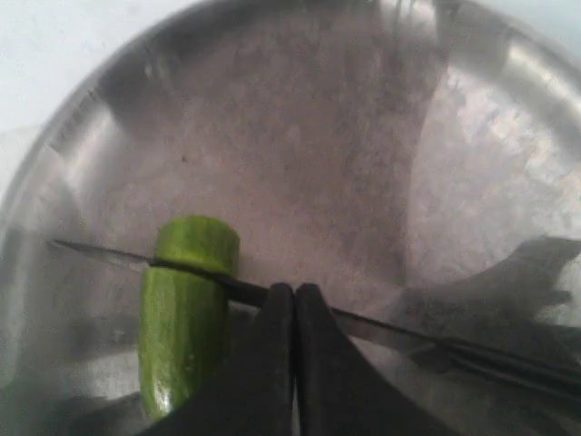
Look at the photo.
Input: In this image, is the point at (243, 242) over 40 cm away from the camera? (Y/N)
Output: N
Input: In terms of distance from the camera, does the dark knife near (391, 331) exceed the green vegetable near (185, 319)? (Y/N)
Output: Y
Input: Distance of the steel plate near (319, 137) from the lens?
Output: Roughly 17.4 cm from the viewpoint.
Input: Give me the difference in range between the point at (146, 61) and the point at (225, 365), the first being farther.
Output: The gap is 8.4 cm.
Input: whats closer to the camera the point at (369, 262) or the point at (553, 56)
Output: The point at (369, 262) is in front.
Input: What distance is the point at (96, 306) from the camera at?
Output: Estimated at 13.7 cm.
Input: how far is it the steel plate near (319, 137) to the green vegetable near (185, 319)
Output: Approximately 8.9 cm.
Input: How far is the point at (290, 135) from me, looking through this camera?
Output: The point at (290, 135) sits about 17.2 cm away.
